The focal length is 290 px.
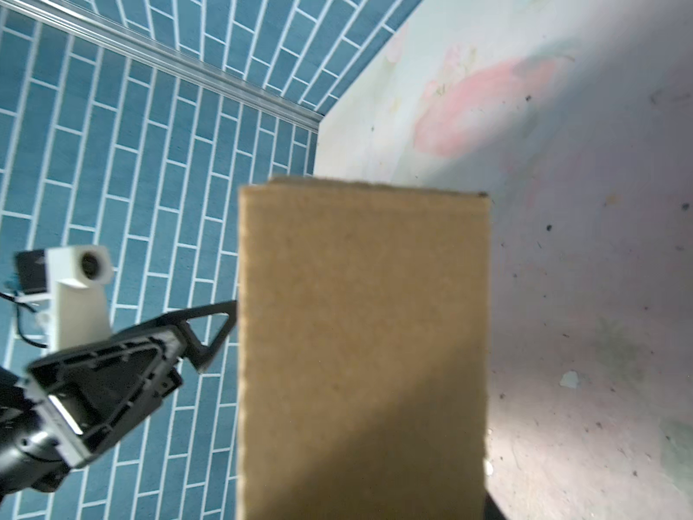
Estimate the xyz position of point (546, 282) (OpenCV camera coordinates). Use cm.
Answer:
(14.0, 1.5, 19.4)

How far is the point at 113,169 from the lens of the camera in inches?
23.85

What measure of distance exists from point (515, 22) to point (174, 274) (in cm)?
67.5

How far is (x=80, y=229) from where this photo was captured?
1.901 ft

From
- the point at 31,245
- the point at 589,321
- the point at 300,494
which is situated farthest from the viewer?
the point at 31,245

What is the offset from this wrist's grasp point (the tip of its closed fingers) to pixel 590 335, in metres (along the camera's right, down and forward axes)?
(0.142, -0.012, 0.074)

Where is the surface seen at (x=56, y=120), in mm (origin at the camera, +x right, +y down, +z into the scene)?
(-514, -232, 574)

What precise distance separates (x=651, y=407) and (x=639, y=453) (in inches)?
0.93

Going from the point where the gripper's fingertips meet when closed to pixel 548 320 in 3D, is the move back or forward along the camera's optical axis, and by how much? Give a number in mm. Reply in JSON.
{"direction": "forward", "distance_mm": 97}

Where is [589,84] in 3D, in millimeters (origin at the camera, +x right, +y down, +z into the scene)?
(164, -111, 191)

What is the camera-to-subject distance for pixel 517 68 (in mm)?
245

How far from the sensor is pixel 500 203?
0.781 ft

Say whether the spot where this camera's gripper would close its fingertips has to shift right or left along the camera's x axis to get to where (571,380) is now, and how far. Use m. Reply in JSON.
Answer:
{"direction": "right", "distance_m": 0.135}

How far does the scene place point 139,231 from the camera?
61.8cm

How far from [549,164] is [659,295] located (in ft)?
0.346

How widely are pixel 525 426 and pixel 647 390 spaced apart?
0.075 metres

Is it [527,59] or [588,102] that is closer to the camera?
[588,102]

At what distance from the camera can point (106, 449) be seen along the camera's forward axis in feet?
0.625

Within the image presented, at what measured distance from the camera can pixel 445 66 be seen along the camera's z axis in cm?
33.0

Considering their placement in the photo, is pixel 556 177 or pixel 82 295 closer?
pixel 556 177

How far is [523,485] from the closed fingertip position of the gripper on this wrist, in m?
0.173

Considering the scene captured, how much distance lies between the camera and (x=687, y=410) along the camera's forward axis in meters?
0.126

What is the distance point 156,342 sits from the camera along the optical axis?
197 mm

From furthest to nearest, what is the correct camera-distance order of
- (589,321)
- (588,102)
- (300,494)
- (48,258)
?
(48,258)
(588,102)
(589,321)
(300,494)

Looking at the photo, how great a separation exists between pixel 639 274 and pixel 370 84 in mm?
457

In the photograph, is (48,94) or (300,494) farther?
(48,94)

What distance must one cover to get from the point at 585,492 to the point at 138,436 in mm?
727
